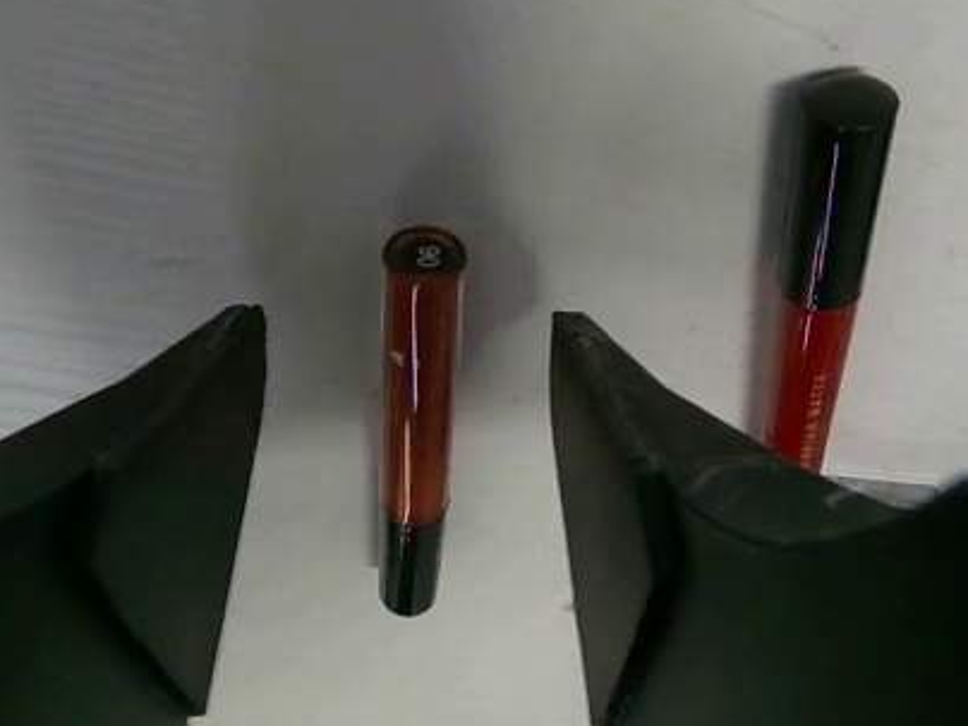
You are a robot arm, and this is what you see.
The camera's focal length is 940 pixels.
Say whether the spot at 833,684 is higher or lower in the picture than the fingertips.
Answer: The spot at 833,684 is lower in the picture.
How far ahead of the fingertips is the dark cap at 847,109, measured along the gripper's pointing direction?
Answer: About 0.6 inches, forward only.
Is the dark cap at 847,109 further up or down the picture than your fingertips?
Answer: The dark cap at 847,109 is further up in the picture.
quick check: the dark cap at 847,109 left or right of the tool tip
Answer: Right, that's it.
